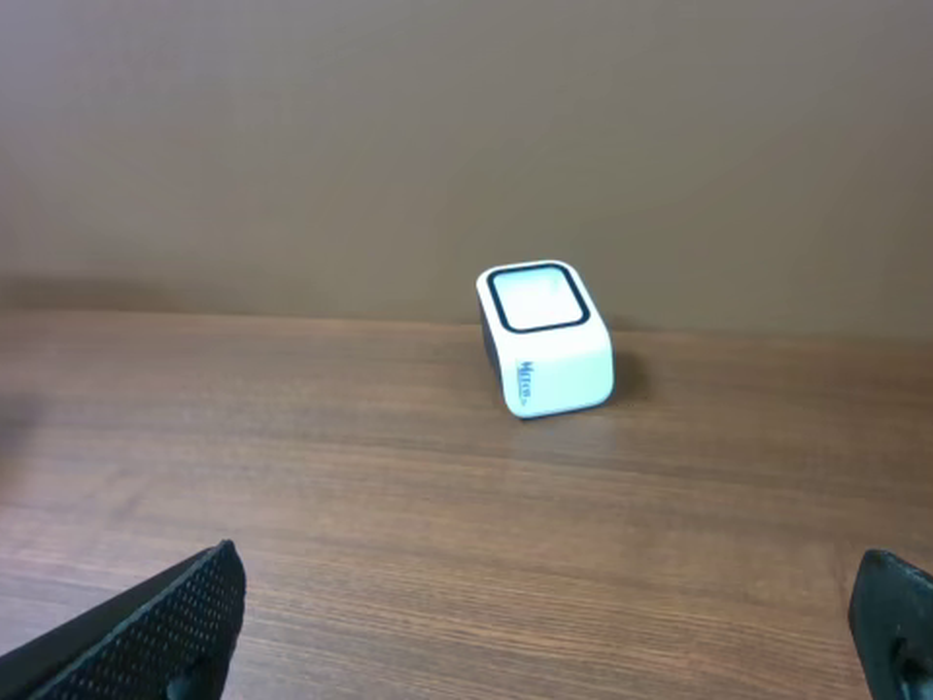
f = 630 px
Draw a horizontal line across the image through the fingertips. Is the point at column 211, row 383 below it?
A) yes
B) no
B
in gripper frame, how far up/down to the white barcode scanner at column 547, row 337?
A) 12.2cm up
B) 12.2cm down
B
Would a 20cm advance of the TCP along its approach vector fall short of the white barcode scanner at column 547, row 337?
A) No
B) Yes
B
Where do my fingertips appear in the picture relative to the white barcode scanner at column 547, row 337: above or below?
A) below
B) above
A
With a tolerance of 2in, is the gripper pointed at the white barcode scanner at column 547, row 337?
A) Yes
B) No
B
